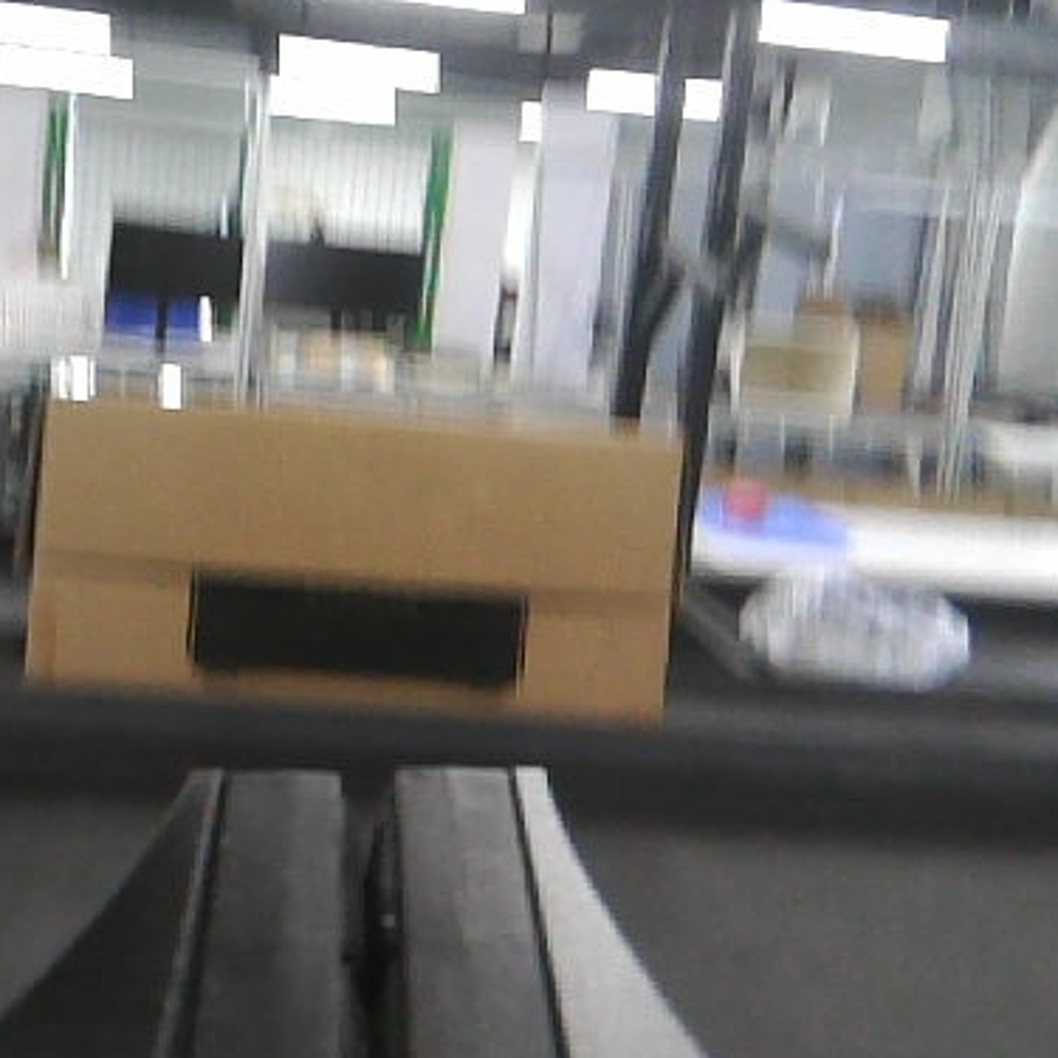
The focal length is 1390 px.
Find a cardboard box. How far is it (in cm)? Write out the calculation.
Location: (280, 554)
Edge pixels: (37, 539), (668, 577)
Apparent size = sqrt((668 - 37)^2 + (577 - 539)^2) = 632 px
Physical size: about 44.4 cm
Distance from the camera = focal length * physical size / apparent size = 1390 * 44.4 / 632 = 97.7 cm
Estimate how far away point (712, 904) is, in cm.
87.5
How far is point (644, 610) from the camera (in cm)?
99.5
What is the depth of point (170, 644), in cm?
96.4
